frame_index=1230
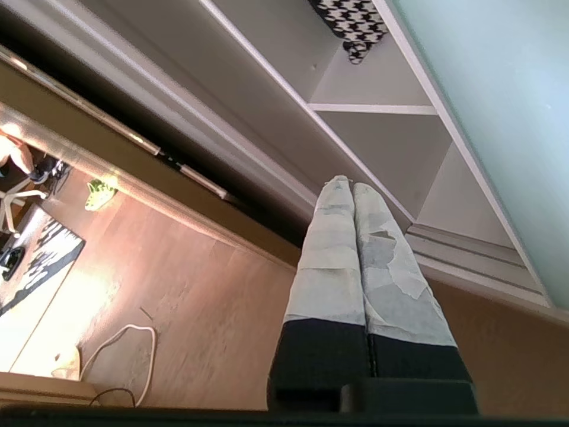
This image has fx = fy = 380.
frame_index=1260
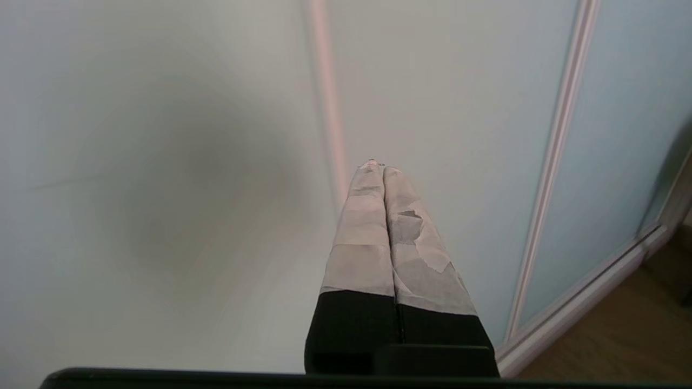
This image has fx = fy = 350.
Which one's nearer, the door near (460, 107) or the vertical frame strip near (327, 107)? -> The vertical frame strip.
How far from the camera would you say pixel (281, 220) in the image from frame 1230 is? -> Approximately 0.836m.
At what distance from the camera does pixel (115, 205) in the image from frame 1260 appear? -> Approximately 0.366m.
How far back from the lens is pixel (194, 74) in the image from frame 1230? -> Approximately 0.511m.
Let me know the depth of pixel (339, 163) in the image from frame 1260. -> Approximately 0.508m.
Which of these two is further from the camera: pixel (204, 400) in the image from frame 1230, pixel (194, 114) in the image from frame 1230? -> Pixel (204, 400) in the image from frame 1230.
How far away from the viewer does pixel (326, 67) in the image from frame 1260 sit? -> Approximately 0.432m.
